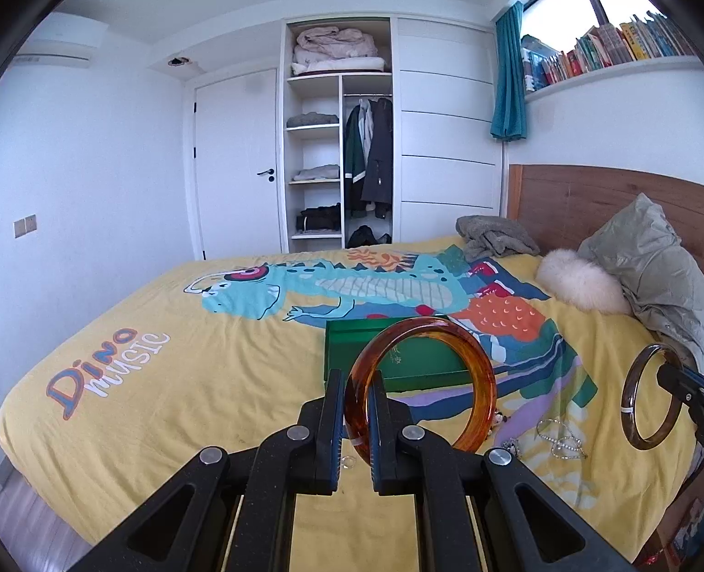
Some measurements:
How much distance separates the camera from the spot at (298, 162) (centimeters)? Looks like 198.3 cm.
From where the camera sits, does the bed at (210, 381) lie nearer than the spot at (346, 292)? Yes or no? Yes
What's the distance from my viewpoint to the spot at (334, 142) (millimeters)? About 2068 mm.
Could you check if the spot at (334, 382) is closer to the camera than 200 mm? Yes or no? Yes
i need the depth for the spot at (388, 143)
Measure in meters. 1.617 m or so.
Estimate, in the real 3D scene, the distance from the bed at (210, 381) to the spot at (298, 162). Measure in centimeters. They're about 187.6 cm apart.
